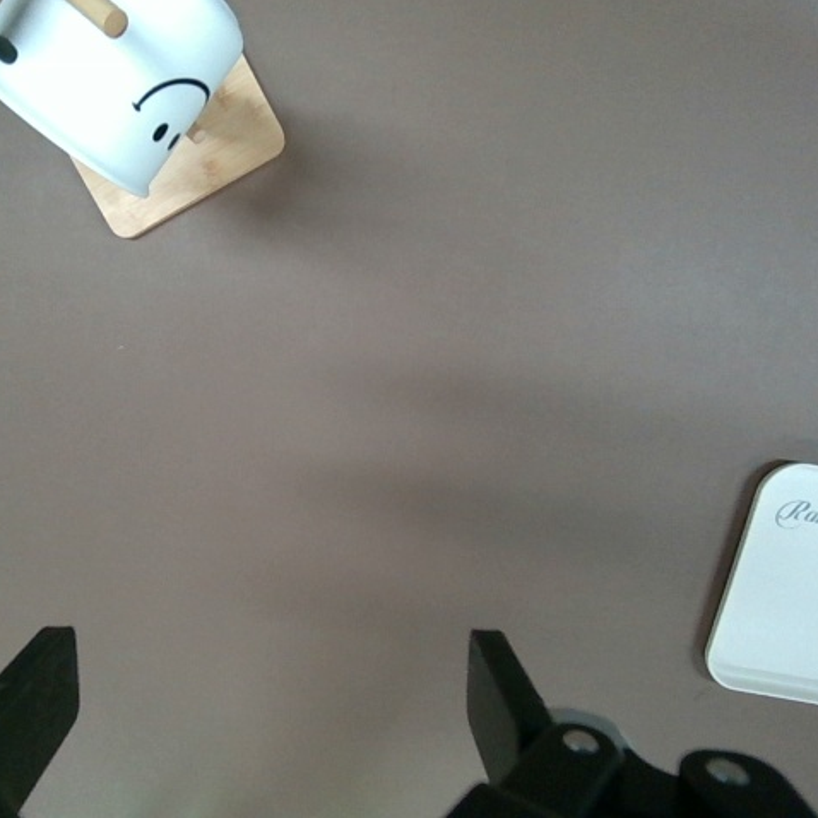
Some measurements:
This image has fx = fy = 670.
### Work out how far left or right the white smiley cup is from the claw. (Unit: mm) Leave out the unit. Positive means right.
-73

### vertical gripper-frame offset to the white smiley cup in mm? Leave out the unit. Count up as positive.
181

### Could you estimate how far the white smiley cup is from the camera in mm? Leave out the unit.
268

